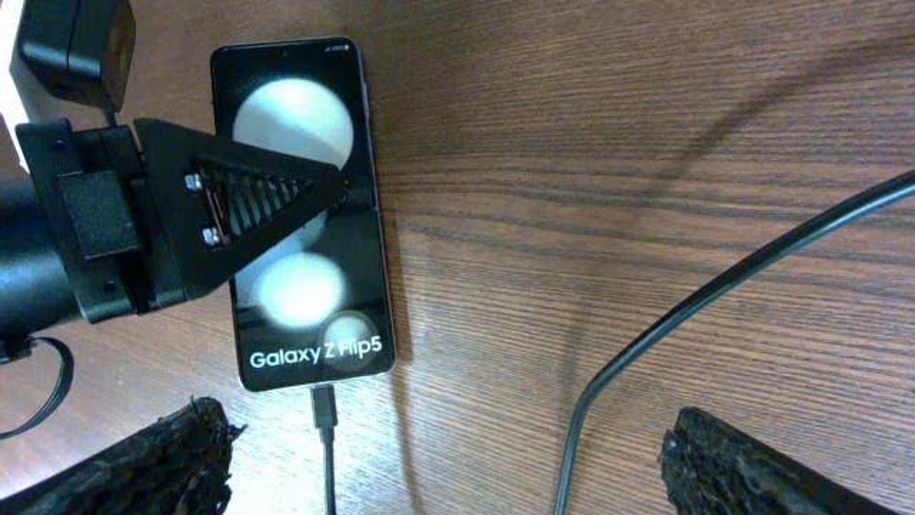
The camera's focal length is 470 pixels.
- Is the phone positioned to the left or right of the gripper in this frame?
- left
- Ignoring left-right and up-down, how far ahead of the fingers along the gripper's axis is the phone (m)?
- 0.162 m
